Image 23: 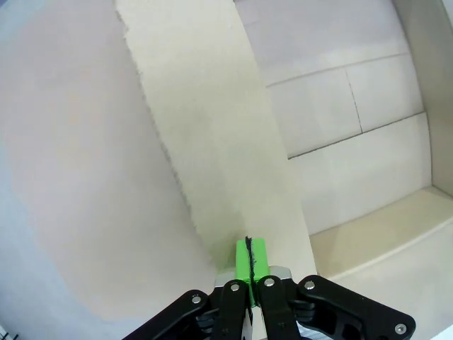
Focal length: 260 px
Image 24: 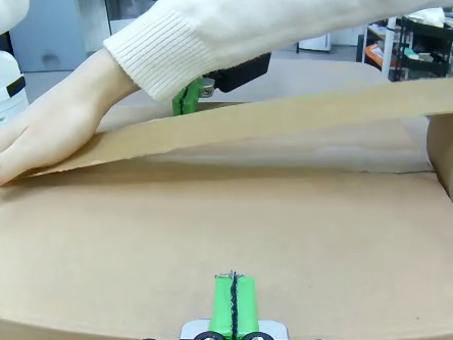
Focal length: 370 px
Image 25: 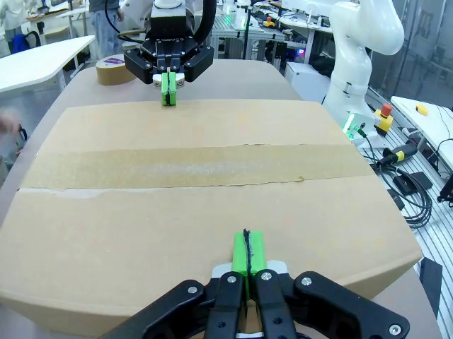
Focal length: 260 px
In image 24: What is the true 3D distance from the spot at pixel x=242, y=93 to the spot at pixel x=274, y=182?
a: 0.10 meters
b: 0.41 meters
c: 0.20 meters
b

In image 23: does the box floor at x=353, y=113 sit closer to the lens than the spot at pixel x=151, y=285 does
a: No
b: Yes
b

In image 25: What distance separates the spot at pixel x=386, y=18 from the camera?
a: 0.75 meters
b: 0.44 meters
b

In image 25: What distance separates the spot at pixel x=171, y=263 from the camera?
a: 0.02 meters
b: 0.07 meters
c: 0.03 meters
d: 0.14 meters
d

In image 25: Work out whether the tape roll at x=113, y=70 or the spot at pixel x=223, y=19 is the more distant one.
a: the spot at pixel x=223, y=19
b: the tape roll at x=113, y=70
a

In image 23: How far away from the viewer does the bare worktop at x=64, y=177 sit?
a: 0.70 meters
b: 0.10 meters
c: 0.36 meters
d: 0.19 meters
c

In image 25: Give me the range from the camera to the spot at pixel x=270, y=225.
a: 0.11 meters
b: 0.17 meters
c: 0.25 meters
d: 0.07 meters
b

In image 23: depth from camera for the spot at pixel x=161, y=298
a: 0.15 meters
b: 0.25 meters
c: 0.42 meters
c

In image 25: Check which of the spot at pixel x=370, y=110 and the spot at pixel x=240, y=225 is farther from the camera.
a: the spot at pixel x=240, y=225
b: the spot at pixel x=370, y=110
b

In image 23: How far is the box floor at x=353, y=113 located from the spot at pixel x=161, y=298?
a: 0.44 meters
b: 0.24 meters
a

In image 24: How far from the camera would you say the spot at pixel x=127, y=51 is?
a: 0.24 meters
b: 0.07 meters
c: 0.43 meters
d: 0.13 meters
a

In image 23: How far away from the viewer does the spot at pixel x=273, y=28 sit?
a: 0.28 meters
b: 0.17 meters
a

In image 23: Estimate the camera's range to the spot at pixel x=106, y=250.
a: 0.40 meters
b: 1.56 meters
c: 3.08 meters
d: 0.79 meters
a

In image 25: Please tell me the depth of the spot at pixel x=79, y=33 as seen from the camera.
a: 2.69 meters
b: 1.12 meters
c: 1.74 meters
a

